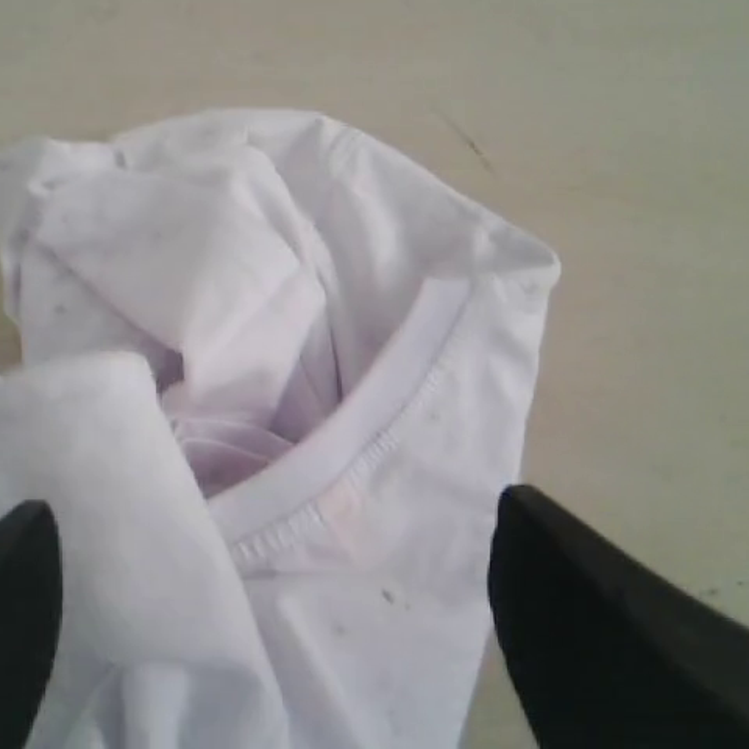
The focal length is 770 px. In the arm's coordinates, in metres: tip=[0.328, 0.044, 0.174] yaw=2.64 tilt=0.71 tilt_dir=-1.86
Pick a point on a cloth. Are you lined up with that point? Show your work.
Cloth: at (214, 292)
Spot straight below the gripper: (350, 587)
Offset right in the picture ~ -0.037 m
Offset up in the picture ~ 0.089 m
Picture right, in the arm's axes = (cos(yaw), sin(yaw)) = (cos(2.64), sin(2.64)) = (-0.877, 0.481)
Picture up, in the arm's axes = (-sin(yaw), cos(yaw)) = (-0.481, -0.877)
Move = offset right * picture right + offset up * picture up = -0.037 * (-0.877, 0.481) + 0.089 * (-0.481, -0.877) = (-0.010, -0.096) m
Goal = tip + move = (0.328, 0.044) + (-0.010, -0.096) = (0.318, -0.052) m
Length of the move = sqrt((-0.010)**2 + (-0.096)**2) = 0.097 m
Lined up (within 0.02 m)? 0.097 >= 0.02, so no
